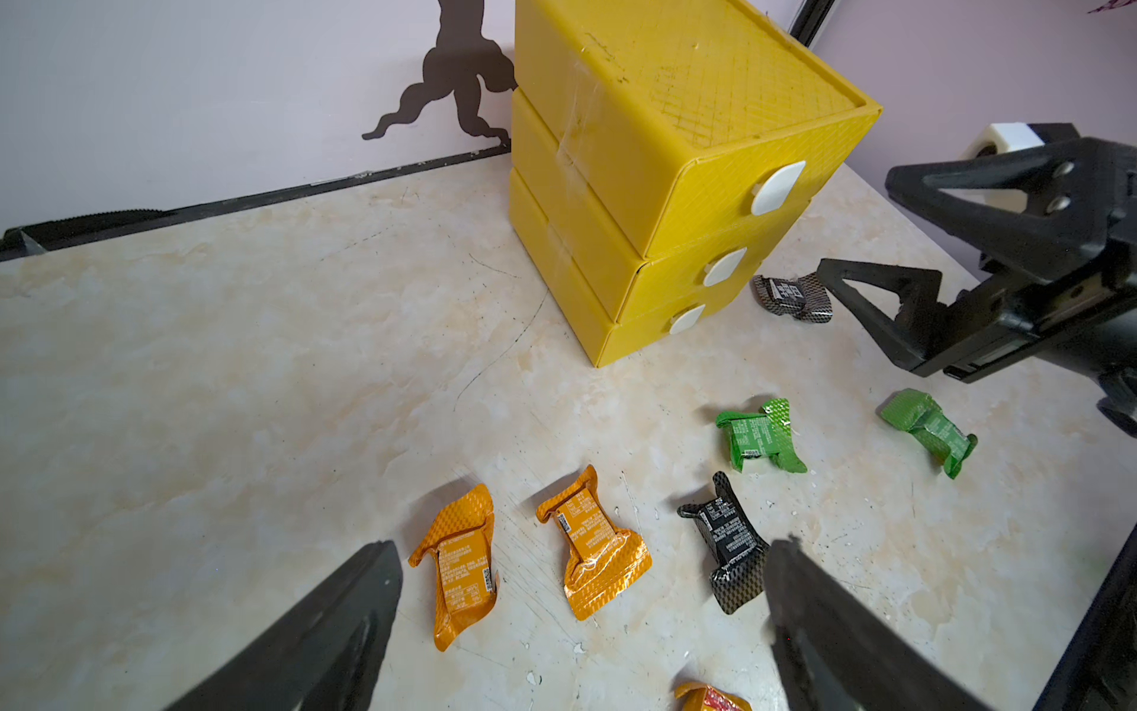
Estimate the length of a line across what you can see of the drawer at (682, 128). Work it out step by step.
Actual size ≈ 22.3 cm
Edge pixels: (549, 128), (869, 128)
Apparent size = 869 - 549 = 320 px
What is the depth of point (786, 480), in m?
0.369
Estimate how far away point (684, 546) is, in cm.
32.6
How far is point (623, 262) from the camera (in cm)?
27.7
